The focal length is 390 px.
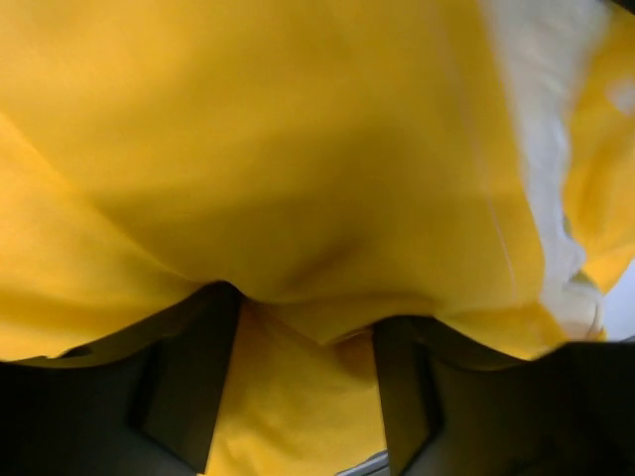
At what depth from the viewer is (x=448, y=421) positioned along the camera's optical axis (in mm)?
63

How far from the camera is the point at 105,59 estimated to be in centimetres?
9.4

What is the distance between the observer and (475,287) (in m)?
0.13

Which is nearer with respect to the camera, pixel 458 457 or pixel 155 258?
pixel 458 457

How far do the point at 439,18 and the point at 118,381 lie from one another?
0.365 ft

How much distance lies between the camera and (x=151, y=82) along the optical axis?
0.320 ft

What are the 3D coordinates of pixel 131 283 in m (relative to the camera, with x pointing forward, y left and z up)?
(0.118, 0.057, -0.013)

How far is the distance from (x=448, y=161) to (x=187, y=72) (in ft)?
0.26

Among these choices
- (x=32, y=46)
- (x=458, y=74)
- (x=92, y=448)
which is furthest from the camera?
(x=458, y=74)

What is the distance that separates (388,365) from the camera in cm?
10.6

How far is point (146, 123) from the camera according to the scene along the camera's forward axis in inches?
3.99

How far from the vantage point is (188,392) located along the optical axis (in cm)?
9.7

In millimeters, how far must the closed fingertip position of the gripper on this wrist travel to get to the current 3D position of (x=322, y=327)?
28

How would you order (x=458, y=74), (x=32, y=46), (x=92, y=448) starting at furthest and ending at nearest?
1. (x=458, y=74)
2. (x=32, y=46)
3. (x=92, y=448)

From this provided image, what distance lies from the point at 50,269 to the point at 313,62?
94 millimetres

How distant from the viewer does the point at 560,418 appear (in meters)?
0.04

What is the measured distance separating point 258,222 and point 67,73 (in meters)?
0.06

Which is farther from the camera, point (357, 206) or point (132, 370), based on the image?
point (357, 206)

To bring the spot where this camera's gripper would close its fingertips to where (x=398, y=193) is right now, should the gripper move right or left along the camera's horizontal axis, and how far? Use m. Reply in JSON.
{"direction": "right", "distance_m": 0.031}

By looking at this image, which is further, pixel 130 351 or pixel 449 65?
pixel 449 65

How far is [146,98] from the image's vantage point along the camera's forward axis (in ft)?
0.32

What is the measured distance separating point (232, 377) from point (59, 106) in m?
0.09

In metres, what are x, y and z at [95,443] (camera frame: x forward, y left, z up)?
(0.061, 0.035, -0.032)

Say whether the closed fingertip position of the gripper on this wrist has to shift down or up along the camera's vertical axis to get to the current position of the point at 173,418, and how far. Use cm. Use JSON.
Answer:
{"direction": "down", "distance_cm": 2.3}

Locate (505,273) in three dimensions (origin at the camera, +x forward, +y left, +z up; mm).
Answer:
(136, -66, -11)

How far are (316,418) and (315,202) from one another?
0.08 m

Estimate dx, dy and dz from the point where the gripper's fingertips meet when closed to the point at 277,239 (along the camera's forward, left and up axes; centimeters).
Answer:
(-3.1, 0.6, 1.7)
